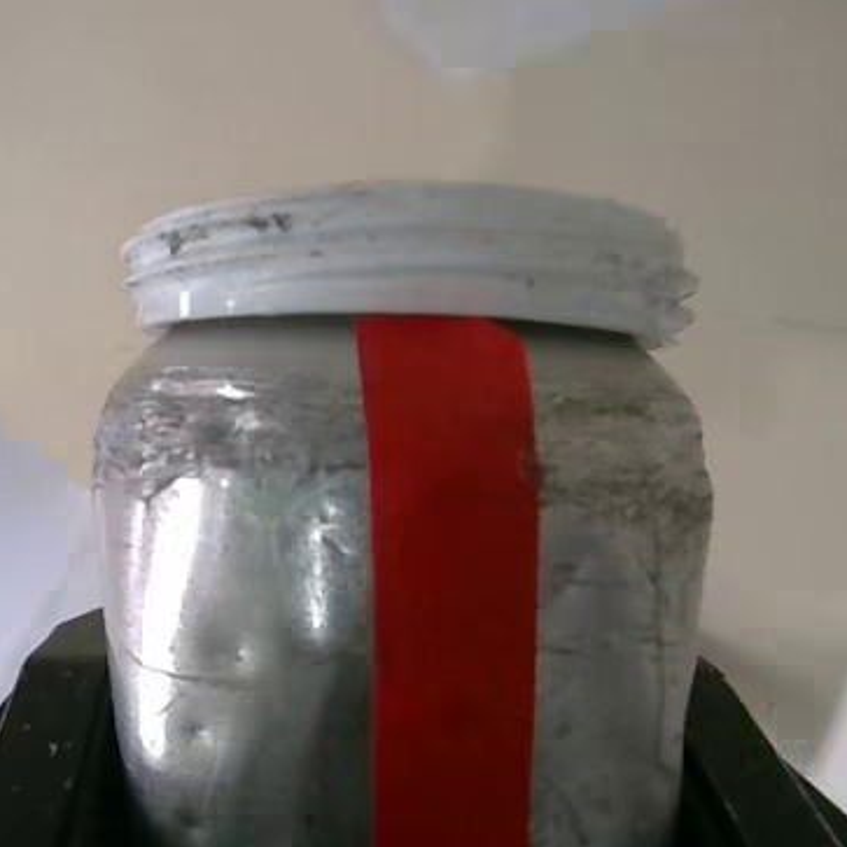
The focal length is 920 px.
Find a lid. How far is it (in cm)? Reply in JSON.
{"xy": [495, 250], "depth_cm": 6.0}
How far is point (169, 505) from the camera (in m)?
0.060
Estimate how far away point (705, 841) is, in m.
0.062
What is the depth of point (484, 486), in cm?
5.6
